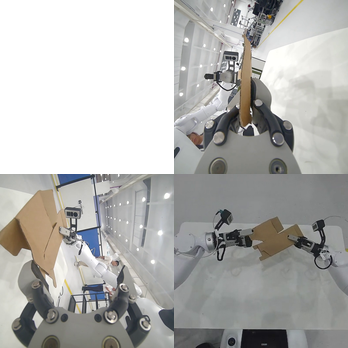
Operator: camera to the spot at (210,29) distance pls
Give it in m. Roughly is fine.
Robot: 3.9 m
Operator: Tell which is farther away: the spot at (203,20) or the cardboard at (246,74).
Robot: the spot at (203,20)
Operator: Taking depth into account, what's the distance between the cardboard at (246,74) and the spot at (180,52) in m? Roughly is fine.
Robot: 5.5 m
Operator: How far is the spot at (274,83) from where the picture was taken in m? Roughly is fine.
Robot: 0.4 m
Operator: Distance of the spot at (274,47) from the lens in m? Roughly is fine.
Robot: 2.3 m
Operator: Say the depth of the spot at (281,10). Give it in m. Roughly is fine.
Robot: 2.4 m
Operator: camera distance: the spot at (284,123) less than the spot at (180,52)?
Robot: yes
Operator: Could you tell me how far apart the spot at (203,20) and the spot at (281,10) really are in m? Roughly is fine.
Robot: 3.7 m
